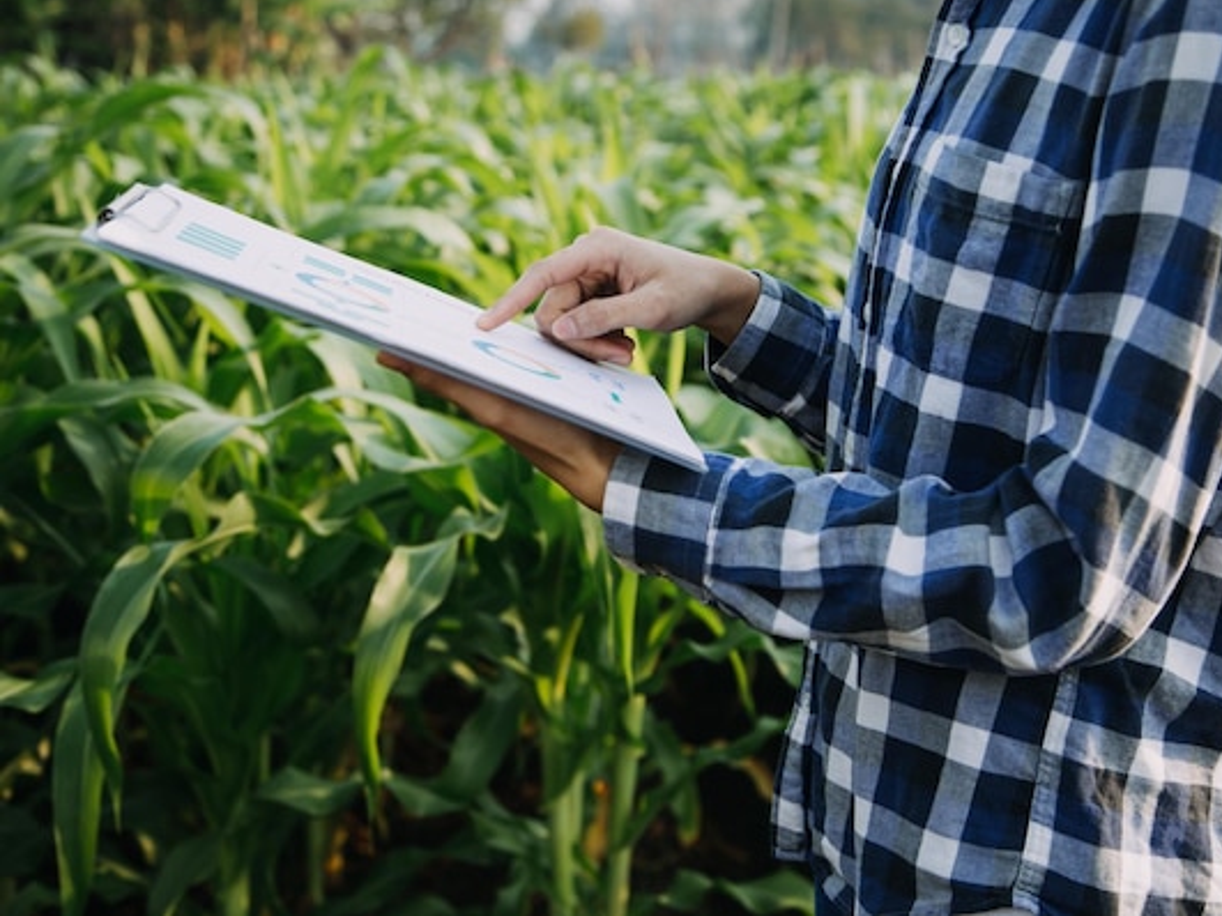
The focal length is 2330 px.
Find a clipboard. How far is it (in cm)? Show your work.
Location: (387, 314)
Edge pixels: (107, 208), (700, 452)
Span in pixels = sqrt((700 - 107)^2 + (452 - 208)^2) = 641 px
Actual span: about 32.1 cm
Distance from the camera = focal length * actual span / span in pixels = 2330 * 32.1 / 641 = 116.7 cm
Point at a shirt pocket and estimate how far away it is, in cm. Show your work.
Location: (986, 268)
Edge pixels: (967, 383), (1002, 164)
Span in pixels = sqrt((1002 - 967)^2 + (383 - 164)^2) = 222 px
Actual span: about 11.1 cm
Distance from the camera = focal length * actual span / span in pixels = 2330 * 11.1 / 222 = 116.5 cm
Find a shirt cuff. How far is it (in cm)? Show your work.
Location: (663, 516)
Edge pixels: (652, 456), (680, 585)
Span in pixels = sqrt((680 - 652)^2 + (585 - 456)^2) = 132 px
Actual span: about 6.7 cm
Distance from the camera = focal length * actual span / span in pixels = 2330 * 6.7 / 132 = 118.3 cm
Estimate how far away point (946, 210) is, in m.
1.184
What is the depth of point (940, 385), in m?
1.193
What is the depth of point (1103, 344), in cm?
109.1
